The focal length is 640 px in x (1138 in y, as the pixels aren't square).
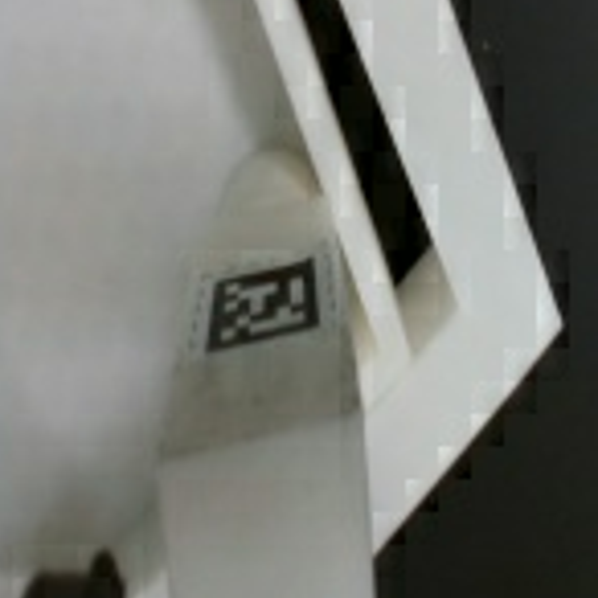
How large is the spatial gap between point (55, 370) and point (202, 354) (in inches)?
3.57

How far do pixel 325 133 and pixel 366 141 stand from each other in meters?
0.031

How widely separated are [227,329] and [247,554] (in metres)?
0.027

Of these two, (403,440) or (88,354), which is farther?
(88,354)

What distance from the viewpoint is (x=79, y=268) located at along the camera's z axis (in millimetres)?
179

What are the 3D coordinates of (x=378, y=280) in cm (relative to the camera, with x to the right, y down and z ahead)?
(1.9, -0.2, 15.3)

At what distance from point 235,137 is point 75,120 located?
40 mm

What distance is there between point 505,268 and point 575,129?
1.69 inches

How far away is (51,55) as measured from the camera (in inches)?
6.60

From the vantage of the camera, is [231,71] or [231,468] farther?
[231,71]

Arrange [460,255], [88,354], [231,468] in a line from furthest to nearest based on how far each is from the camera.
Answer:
1. [88,354]
2. [460,255]
3. [231,468]

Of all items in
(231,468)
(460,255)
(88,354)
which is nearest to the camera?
(231,468)

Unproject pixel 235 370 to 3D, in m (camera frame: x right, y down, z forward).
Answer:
(-0.010, 0.006, 0.104)

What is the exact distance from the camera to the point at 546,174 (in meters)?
0.180

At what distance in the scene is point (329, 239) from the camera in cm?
13.2

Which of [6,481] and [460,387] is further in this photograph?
[6,481]

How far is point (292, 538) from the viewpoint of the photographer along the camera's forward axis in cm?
9.3

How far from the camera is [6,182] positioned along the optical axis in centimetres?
17.4

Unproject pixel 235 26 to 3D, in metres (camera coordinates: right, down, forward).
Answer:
(-0.016, -0.039, 0.167)

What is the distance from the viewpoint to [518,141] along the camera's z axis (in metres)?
0.178

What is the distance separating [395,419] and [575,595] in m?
0.091

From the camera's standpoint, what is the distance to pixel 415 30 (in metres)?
0.142

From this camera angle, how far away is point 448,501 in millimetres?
201
